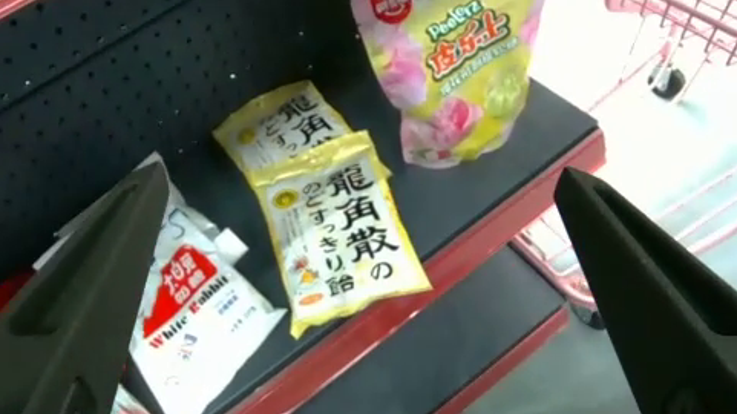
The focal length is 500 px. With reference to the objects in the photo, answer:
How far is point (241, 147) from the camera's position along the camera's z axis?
1.845 feet

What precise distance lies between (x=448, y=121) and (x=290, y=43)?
0.224m

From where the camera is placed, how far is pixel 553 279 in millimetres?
855

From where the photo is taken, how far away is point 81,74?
451 mm

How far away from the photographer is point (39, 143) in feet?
1.529

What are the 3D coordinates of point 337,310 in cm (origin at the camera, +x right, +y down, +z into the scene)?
(-2.8, 9.1, 44.0)

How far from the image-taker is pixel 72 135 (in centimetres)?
48.4

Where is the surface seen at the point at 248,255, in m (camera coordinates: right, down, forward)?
(-0.122, 0.050, 0.502)

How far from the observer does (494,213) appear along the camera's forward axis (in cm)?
50.8

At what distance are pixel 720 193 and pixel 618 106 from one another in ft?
0.897

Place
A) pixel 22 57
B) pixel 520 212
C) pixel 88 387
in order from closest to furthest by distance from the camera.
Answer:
pixel 88 387 → pixel 22 57 → pixel 520 212

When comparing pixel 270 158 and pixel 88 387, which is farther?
pixel 270 158

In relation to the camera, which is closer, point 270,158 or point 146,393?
point 146,393

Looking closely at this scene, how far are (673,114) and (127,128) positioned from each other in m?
1.157

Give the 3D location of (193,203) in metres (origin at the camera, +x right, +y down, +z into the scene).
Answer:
(-0.197, -0.004, 0.549)

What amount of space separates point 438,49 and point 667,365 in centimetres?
38.3

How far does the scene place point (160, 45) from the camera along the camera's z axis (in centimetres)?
48.4

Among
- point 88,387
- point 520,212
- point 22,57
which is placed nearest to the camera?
point 88,387

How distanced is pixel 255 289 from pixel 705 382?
0.425m

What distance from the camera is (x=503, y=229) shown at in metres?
0.518

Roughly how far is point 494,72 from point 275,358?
13.05 inches

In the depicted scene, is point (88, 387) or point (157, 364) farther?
point (157, 364)

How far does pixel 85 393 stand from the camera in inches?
3.12
